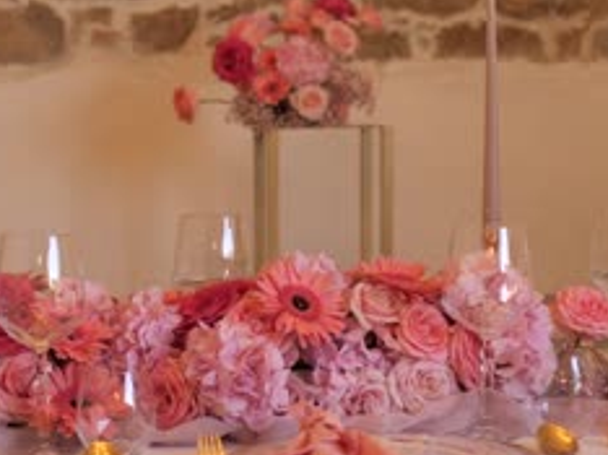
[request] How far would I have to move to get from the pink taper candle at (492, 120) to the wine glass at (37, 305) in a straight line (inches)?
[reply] 21.7 in
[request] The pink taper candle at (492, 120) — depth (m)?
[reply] 1.877 m
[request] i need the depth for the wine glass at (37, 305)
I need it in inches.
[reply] 66.2 in
